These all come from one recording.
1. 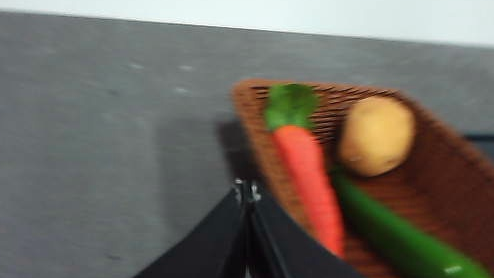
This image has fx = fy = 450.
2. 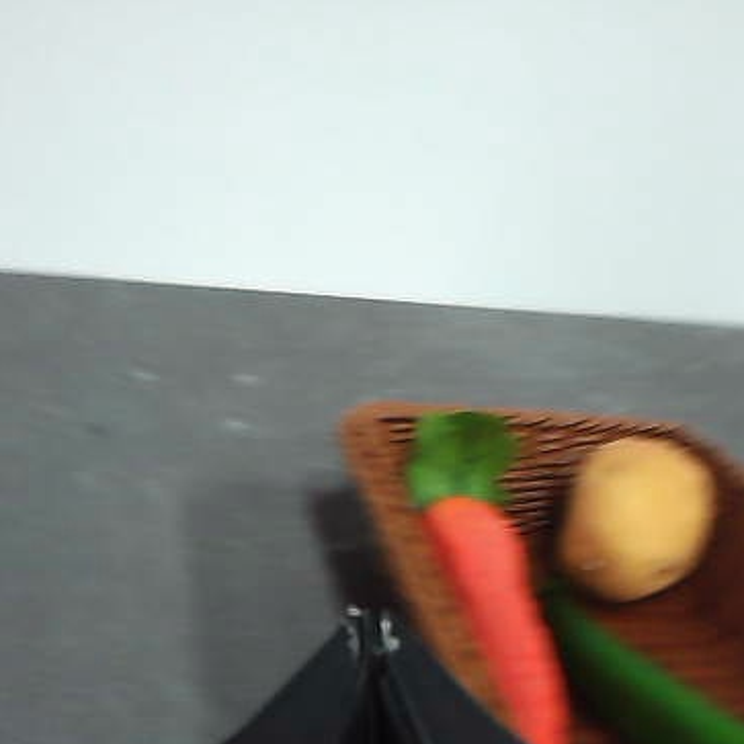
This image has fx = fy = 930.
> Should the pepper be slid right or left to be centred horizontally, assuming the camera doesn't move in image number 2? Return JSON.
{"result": "left"}
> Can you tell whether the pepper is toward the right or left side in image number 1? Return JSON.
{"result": "right"}
